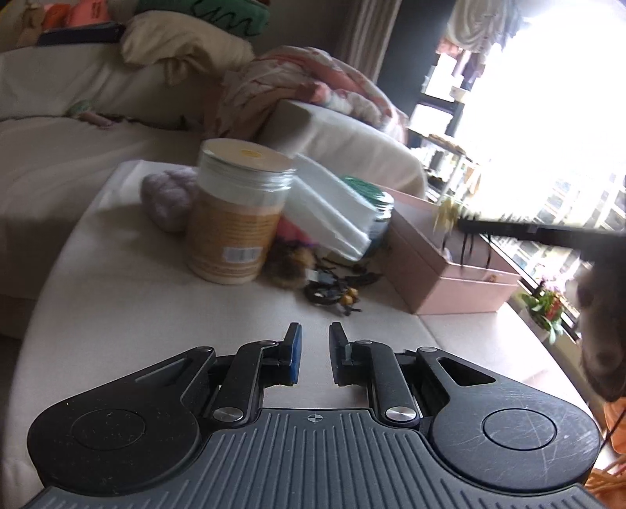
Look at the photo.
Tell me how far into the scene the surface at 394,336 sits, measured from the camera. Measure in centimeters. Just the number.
25.6
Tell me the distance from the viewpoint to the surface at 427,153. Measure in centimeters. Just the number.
262.5
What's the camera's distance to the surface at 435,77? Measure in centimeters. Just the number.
261.7
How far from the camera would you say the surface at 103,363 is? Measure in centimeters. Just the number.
13.3
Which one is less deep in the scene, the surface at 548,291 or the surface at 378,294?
surface at 378,294
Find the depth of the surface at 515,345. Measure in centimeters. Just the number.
31.8
